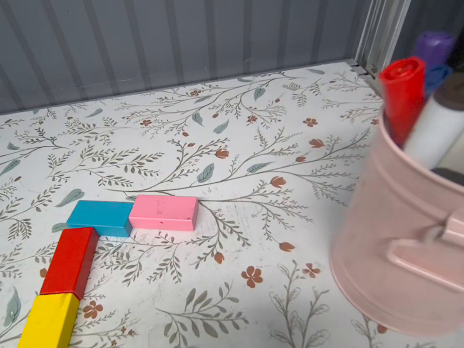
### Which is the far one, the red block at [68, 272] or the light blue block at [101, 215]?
the light blue block

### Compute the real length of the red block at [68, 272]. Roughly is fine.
approx. 6cm

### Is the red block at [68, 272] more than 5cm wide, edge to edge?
no

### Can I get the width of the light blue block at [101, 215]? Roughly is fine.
approx. 3cm

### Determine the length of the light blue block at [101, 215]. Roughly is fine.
approx. 6cm

